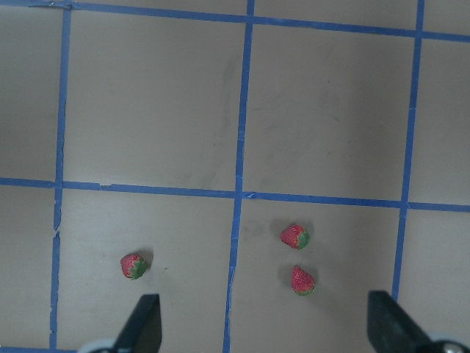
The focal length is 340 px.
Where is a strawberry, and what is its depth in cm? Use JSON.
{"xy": [296, 235], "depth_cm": 45.5}
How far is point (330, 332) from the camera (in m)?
0.496
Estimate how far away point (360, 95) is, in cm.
47.2
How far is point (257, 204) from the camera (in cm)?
47.7
